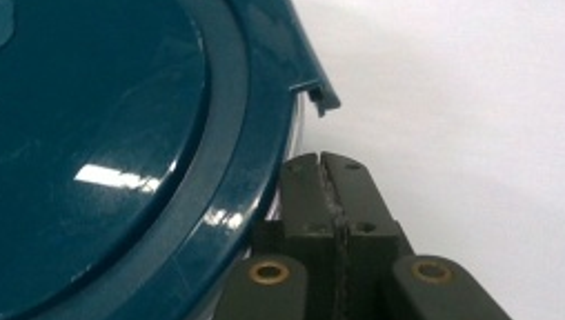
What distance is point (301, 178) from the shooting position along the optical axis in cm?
10.2

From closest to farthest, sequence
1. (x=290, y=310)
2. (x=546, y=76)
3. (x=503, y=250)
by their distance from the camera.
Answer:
(x=290, y=310) < (x=503, y=250) < (x=546, y=76)

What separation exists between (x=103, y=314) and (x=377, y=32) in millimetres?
155

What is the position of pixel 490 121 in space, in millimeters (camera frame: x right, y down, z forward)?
(74, -14, 172)

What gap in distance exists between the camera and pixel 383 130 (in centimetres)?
17.8

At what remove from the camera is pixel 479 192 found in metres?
0.160

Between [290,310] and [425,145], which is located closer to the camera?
[290,310]

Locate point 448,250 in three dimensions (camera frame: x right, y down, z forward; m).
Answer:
(0.052, 0.028, 0.152)

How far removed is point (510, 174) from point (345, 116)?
0.198ft

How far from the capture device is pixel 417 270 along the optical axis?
0.072m

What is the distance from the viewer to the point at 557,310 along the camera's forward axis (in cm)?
13.9

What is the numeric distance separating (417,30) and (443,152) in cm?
5.8

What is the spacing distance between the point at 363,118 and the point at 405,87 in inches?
0.83

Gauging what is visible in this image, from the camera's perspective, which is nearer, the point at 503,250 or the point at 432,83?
the point at 503,250

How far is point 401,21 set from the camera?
201mm

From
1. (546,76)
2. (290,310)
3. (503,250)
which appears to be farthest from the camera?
(546,76)

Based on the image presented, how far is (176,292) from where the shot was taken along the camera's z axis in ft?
0.301

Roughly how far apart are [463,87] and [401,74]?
2.4 cm

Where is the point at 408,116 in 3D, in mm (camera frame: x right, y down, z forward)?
(46, -16, 179)

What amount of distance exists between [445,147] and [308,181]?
87 mm

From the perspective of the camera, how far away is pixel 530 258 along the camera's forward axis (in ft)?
0.482

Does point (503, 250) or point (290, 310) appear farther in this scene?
point (503, 250)

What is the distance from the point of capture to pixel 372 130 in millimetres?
178
